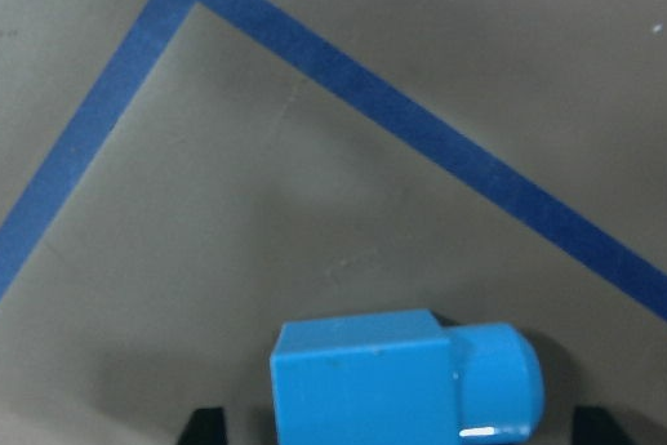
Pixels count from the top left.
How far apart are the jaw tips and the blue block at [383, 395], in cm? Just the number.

4.4

